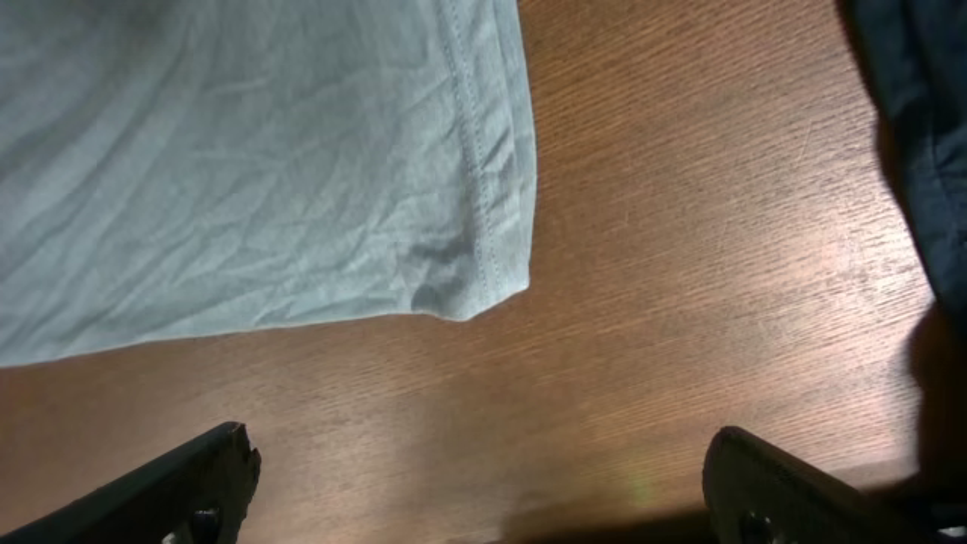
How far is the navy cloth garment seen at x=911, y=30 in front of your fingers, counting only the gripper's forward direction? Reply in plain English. The forward offset of the navy cloth garment seen at x=911, y=30 from the gripper's fingertips along the tool axis is 10.3 centimeters.
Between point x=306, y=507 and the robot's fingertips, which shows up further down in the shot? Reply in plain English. Point x=306, y=507 is further down in the shot.
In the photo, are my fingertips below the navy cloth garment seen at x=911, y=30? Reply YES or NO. YES.
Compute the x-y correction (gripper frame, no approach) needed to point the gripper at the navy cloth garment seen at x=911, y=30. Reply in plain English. The alignment correction needed for the navy cloth garment seen at x=911, y=30 in gripper coordinates is 13.8 centimeters right and 7.6 centimeters up.
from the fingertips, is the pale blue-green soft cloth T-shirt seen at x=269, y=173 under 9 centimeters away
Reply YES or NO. NO
